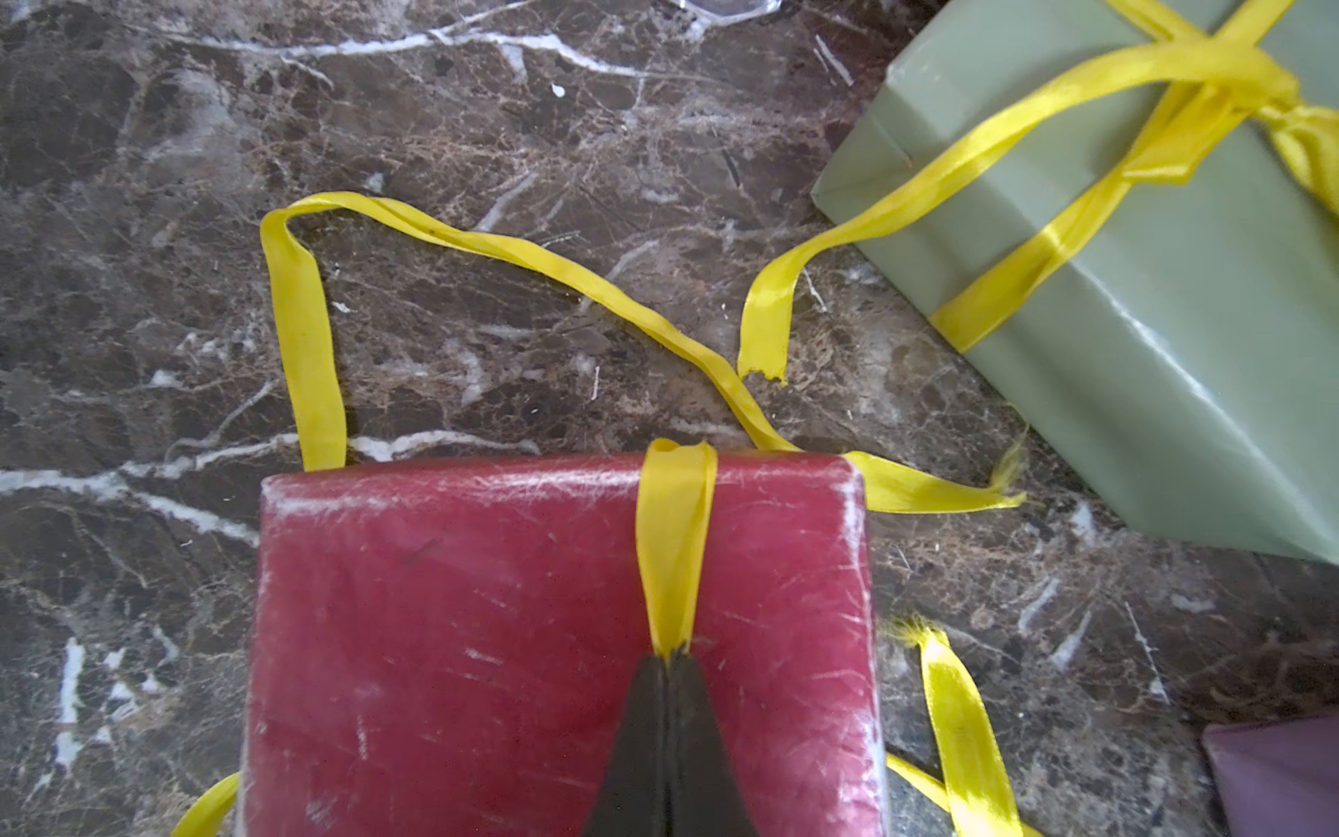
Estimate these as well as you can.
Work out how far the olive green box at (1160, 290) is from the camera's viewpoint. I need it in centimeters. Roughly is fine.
12 centimeters
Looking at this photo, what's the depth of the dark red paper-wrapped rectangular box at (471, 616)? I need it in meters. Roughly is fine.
0.10 meters
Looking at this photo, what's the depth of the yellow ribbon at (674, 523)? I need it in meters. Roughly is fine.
0.10 meters
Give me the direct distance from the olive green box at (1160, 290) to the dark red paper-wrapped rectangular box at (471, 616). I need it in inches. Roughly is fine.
7 inches
